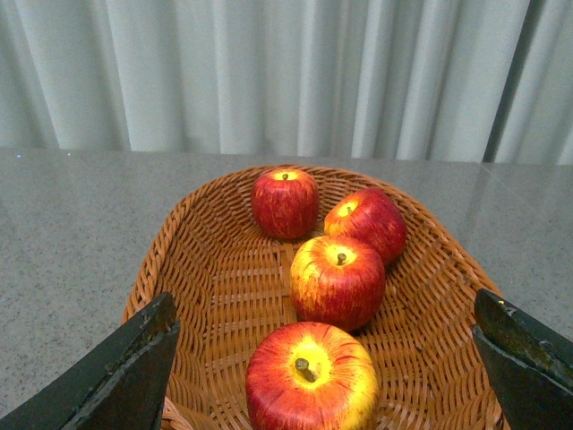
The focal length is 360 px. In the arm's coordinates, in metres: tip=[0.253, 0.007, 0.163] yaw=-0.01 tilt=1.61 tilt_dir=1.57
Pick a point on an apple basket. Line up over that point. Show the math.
Apple basket: at (224, 270)
Going straight down, the gripper lands: below the picture
Error right in the picture ≈ -0.063 m
Error up in the picture ≈ 0.197 m
Picture right, in the arm's axes = (cos(yaw), sin(yaw)) = (cos(-0.01), sin(-0.01)) = (1.000, -0.010)
Picture up, in the arm's axes = (-sin(yaw), cos(yaw)) = (0.010, 1.000)
Move = error right × picture right + error up × picture up = -0.063 × (1.000, -0.010) + 0.197 × (0.010, 1.000) = (-0.061, 0.198) m
Target = tip + move = (0.253, 0.007) + (-0.061, 0.198) = (0.192, 0.205) m
Distance to move = √((-0.061)² + 0.198²) = 0.207 m
Lined up to begin with (within 0.02 m)? 0.207 ≥ 0.02, so no
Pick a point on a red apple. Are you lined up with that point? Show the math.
Red apple: at (285, 193)
Going straight down, the gripper lands: below the picture
Error right in the picture ≈ -0.007 m
Error up in the picture ≈ 0.234 m
Picture right, in the arm's axes = (cos(yaw), sin(yaw)) = (cos(-0.01), sin(-0.01)) = (1.000, -0.010)
Picture up, in the arm's axes = (-sin(yaw), cos(yaw)) = (0.010, 1.000)
Move = error right × picture right + error up × picture up = -0.007 × (1.000, -0.010) + 0.234 × (0.010, 1.000) = (-0.005, 0.234) m
Target = tip + move = (0.253, 0.007) + (-0.005, 0.234) = (0.248, 0.241) m
Distance to move = √((-0.005)² + 0.234²) = 0.234 m
Lined up (within 0.02 m)? 0.234 ≥ 0.02, so no
